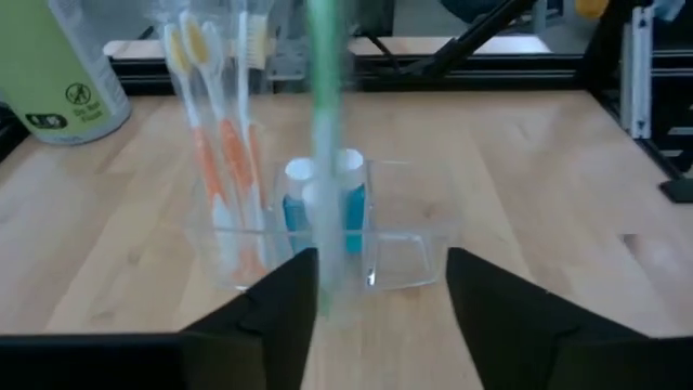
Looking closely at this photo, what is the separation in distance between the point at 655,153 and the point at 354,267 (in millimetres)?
366

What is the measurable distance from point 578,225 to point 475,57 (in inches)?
11.54

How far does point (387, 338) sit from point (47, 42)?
1.355 ft

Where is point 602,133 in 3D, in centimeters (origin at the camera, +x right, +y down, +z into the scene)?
(30.1, -7.7, 41.3)

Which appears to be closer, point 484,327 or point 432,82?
point 484,327

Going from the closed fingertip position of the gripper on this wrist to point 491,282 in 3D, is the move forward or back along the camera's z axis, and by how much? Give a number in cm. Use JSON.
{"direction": "back", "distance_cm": 3.0}

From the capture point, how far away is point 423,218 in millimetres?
327

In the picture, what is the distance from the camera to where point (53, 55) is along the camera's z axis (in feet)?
1.125

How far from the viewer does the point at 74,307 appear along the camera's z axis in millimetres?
268

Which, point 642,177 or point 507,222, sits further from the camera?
point 642,177

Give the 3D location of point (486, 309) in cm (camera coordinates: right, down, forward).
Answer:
(3.2, 2.6, 8.1)

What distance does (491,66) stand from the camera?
0.493 metres

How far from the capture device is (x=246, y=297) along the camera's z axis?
2.86 inches

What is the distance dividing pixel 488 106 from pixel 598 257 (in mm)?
234

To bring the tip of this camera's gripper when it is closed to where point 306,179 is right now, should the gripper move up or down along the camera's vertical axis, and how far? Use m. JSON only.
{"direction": "up", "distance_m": 0.032}

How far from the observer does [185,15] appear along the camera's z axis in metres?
0.200

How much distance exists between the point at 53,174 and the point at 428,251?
39.6 cm

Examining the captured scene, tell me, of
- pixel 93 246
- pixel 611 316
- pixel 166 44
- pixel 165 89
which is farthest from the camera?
pixel 165 89

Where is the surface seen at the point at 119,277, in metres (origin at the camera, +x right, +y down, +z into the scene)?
(-0.189, 0.065, 0.285)

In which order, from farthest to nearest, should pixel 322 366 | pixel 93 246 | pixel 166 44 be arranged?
pixel 93 246 > pixel 322 366 > pixel 166 44

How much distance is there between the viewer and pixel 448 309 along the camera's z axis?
26.6 centimetres

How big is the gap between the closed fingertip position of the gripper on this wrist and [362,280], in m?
0.179

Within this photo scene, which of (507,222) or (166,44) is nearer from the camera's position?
(166,44)

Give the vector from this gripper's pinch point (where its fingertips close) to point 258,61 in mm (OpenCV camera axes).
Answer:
(-66, -104, 106)

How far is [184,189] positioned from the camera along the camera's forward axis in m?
0.355

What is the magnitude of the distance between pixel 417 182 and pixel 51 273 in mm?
334

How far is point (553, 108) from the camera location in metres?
0.449
